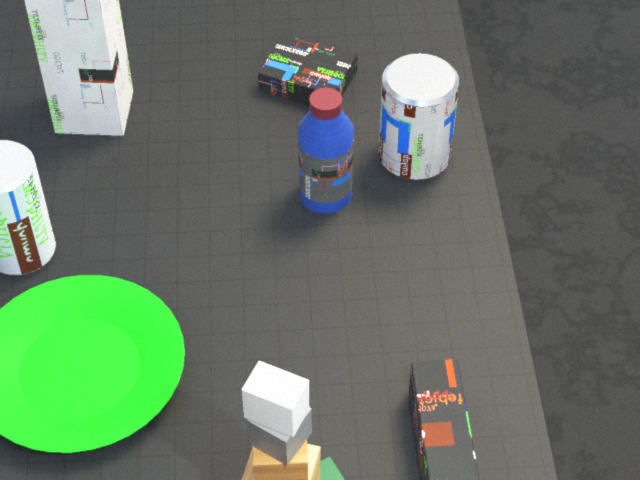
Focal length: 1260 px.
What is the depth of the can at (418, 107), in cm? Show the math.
Physical size ≈ 12.6 cm
Edges: (414, 179), (422, 54)
Size in pixels = sqrt((422 - 414)^2 + (179 - 54)^2) = 125 px
Distance from the camera = focal length * physical size / size in pixels = 1260 * 12.6 / 125 = 127.0 cm
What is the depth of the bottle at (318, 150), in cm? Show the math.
Physical size ≈ 5.1 cm
Edges: (298, 150), (352, 150)
Size in pixels = 352 - 298 = 54 px
Distance from the camera = focal length * physical size / size in pixels = 1260 * 5.1 / 54 = 119.0 cm
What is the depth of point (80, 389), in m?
1.104
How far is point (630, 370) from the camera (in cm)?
210.3
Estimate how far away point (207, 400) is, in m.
1.101
